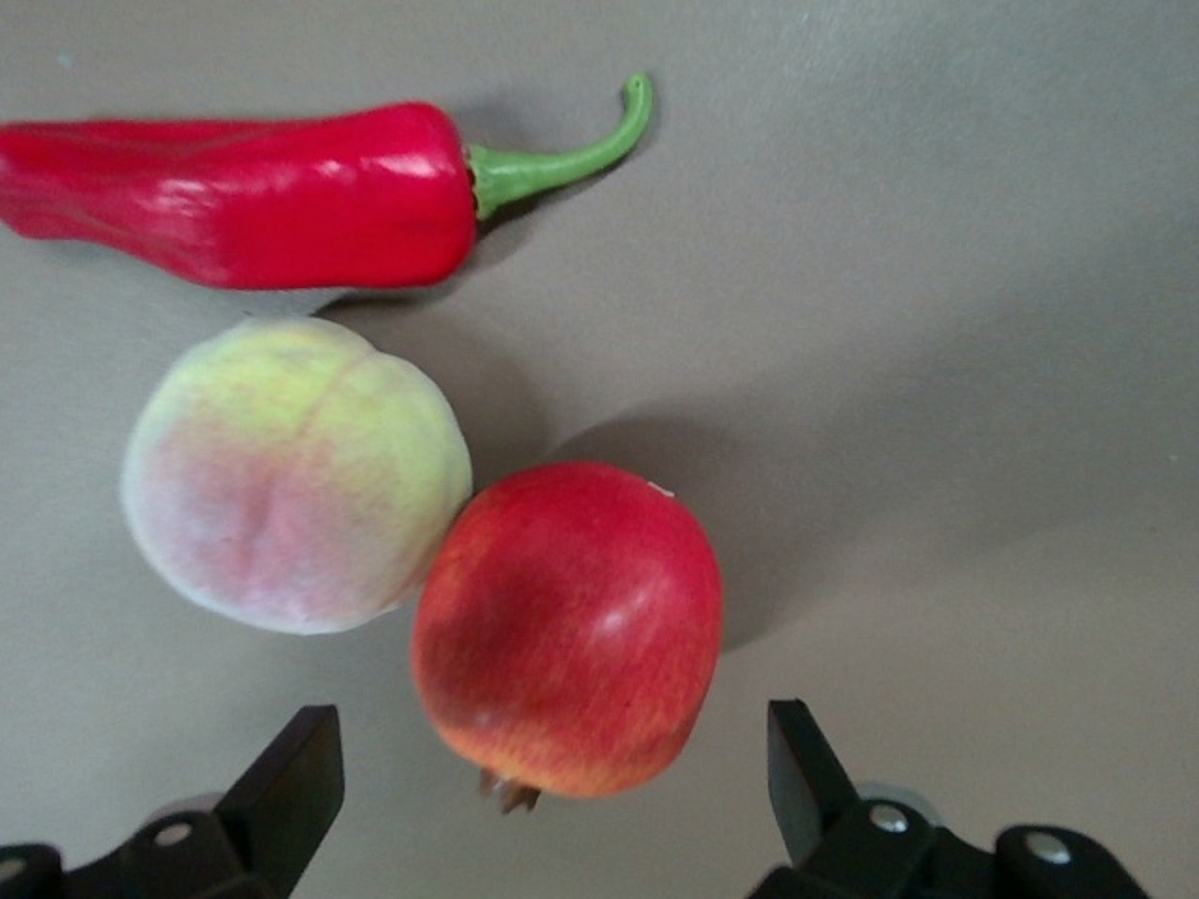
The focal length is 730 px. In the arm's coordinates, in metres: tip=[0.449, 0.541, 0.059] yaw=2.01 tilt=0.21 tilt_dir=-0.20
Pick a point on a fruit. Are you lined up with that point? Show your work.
Fruit: pixel (296, 472)
Where the gripper would land: (556, 716)
Gap right in the image ~ -0.050 m
Gap up in the image ~ 0.059 m
Image right, in the arm's axes = (cos(yaw), sin(yaw)) = (cos(2.01), sin(2.01)) = (-0.425, 0.905)
Image up, in the arm's axes = (-sin(yaw), cos(yaw)) = (-0.905, -0.425)
Move = gap right * image right + gap up * image up = -0.050 * (-0.425, 0.905) + 0.059 * (-0.905, -0.425) = (-0.032, -0.070) m
New position = tip + move = (0.449, 0.541) + (-0.032, -0.070) = (0.417, 0.471) m
Distance to move = sqrt((-0.032)**2 + (-0.070)**2) = 0.077 m
Lined up (within 0.02 m)? 0.077 >= 0.02, so no
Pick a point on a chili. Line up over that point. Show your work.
Chili: pixel (371, 197)
Where the gripper would land: (556, 716)
Gap right in the image ~ -0.039 m
Gap up in the image ~ 0.113 m
Image right, in the arm's axes = (cos(yaw), sin(yaw)) = (cos(2.01), sin(2.01)) = (-0.425, 0.905)
Image up, in the arm's axes = (-sin(yaw), cos(yaw)) = (-0.905, -0.425)
Move = gap right * image right + gap up * image up = -0.039 * (-0.425, 0.905) + 0.113 * (-0.905, -0.425) = (-0.086, -0.083) m
New position = tip + move = (0.449, 0.541) + (-0.086, -0.083) = (0.363, 0.458) m
Distance to move = sqrt((-0.086)**2 + (-0.083)**2) = 0.120 m
Lined up before the move (within 0.02 m)? 0.120 >= 0.02, so no
